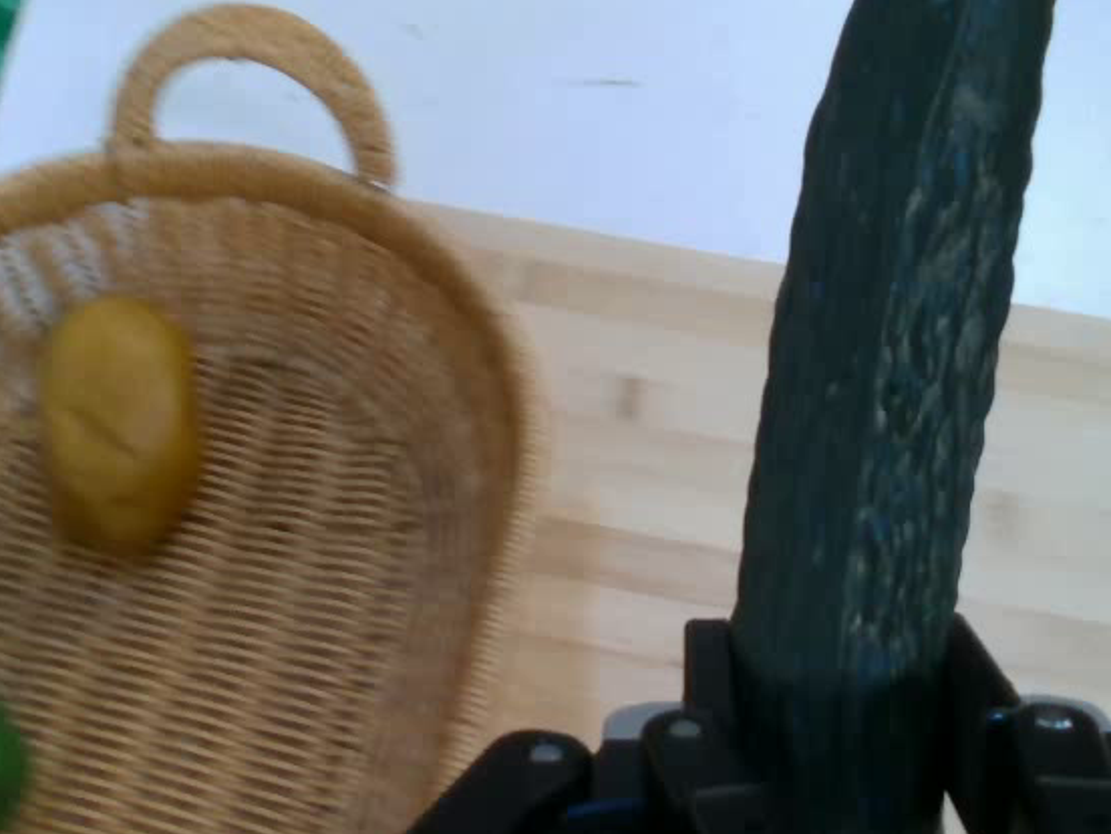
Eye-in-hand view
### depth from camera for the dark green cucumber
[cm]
15

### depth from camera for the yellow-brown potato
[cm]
41

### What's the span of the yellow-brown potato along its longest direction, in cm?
9

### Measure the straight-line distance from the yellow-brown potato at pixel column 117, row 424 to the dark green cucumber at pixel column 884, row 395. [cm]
32

